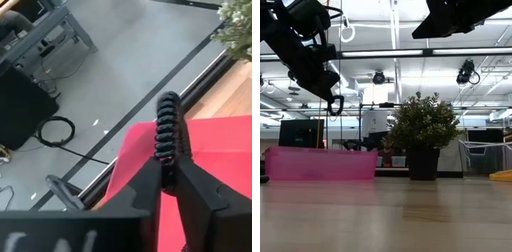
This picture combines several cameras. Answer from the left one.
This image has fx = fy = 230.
[request] Measure the gap from the fingertips to the black spring keychain @ (167,137).
[reply] 0.7 inches
